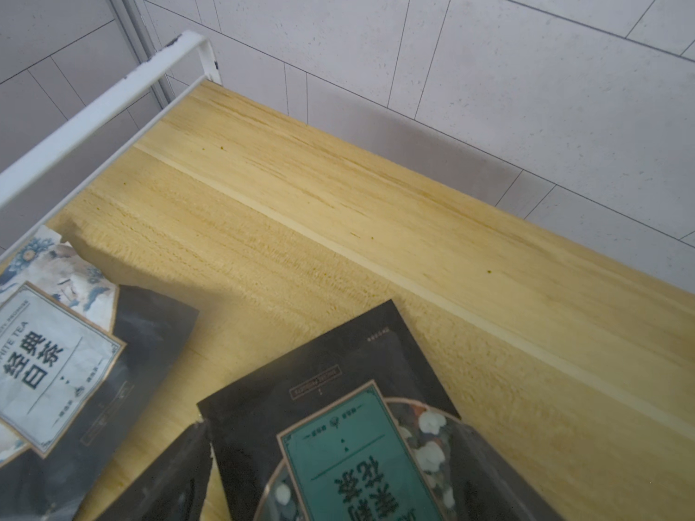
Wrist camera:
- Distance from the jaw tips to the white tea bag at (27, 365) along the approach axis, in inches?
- 0.7 in
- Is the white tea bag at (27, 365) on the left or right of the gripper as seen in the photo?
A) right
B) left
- B)
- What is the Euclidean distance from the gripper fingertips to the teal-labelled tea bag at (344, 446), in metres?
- 0.005 m
